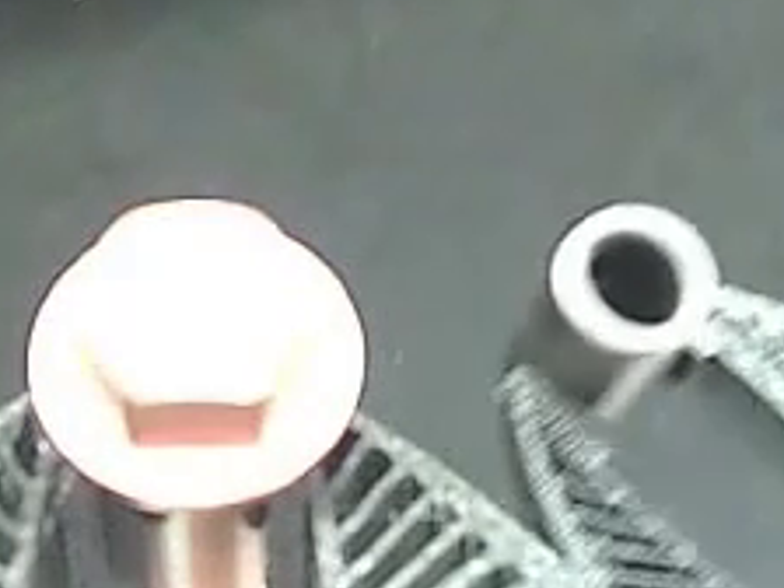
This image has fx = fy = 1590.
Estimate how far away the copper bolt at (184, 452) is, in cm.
11.1
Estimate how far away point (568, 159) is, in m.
0.342
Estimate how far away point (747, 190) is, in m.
0.355
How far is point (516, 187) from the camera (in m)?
0.337
